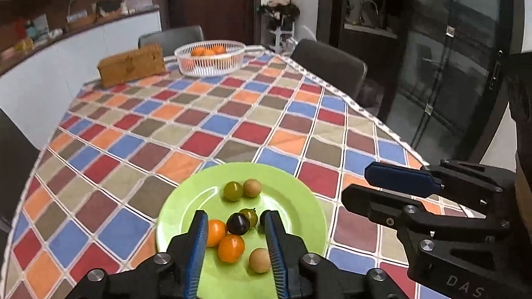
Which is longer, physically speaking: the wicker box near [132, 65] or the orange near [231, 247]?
the wicker box

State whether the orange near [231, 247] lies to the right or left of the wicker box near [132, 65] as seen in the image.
right

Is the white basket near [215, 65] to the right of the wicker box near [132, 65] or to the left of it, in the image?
right

